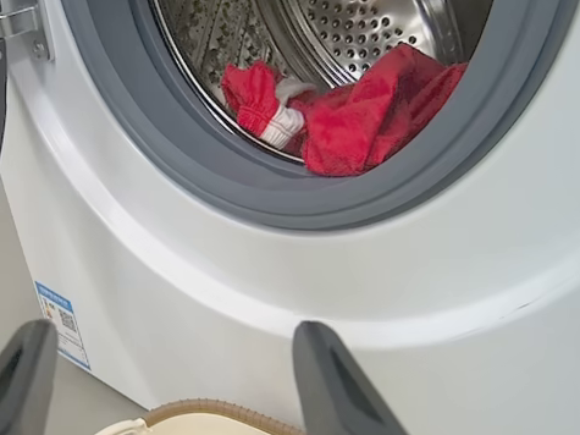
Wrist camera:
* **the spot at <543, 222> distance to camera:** 0.319 meters
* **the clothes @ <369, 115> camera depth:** 0.414 meters
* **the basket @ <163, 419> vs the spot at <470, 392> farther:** the basket @ <163, 419>
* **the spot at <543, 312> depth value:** 0.322 meters
